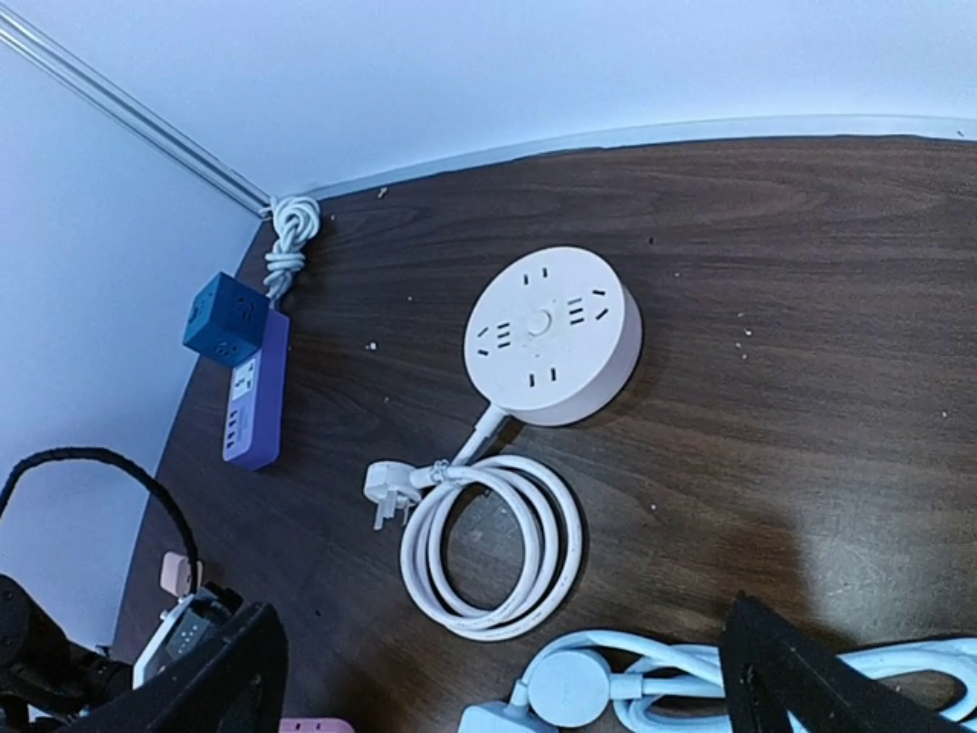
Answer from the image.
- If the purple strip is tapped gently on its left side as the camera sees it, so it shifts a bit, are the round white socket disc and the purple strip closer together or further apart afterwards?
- closer together
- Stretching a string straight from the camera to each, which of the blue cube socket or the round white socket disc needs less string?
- the round white socket disc
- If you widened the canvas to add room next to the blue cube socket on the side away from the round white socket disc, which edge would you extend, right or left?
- left
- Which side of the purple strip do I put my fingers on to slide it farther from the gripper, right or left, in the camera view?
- right
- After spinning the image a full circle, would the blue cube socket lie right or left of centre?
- left
